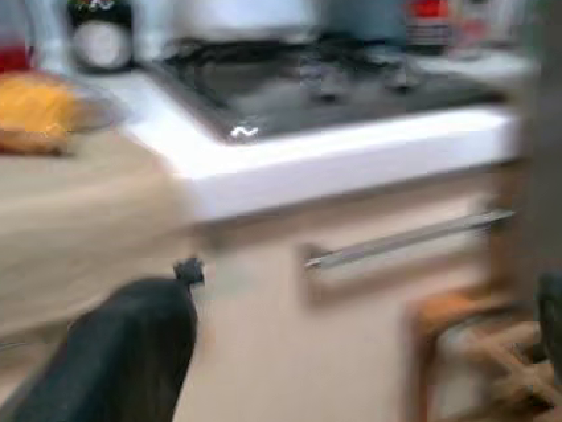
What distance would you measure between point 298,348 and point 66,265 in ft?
0.717

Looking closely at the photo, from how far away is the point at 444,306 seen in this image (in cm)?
49.4

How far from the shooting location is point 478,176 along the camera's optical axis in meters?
0.473

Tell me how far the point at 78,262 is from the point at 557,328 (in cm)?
30.7

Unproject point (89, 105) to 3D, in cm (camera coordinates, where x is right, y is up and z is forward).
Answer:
(-16.1, 8.8, 47.4)

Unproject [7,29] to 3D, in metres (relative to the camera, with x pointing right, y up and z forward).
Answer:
(-0.311, 0.206, 0.652)

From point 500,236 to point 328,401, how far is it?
0.747ft

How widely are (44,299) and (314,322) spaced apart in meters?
0.221

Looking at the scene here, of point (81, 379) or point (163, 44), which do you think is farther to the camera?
point (163, 44)

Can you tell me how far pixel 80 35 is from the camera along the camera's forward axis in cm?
73.2

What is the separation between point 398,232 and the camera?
466mm

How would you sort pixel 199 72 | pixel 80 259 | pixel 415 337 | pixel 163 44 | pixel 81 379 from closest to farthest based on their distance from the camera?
pixel 81 379 < pixel 80 259 < pixel 415 337 < pixel 199 72 < pixel 163 44

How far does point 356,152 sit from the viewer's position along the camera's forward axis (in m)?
0.412

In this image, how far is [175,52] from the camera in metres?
0.788

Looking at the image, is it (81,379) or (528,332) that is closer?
(81,379)

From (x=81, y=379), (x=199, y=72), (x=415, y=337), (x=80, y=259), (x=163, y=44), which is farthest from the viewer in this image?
(x=163, y=44)

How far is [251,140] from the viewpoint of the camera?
1.416 feet

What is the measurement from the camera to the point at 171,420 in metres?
0.094

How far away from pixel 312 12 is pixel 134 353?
715 millimetres

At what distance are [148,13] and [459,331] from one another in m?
0.664

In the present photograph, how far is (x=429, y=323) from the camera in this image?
1.562 ft

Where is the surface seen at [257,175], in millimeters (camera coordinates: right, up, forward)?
(-17, 25, 387)

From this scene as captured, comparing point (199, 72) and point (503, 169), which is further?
point (199, 72)
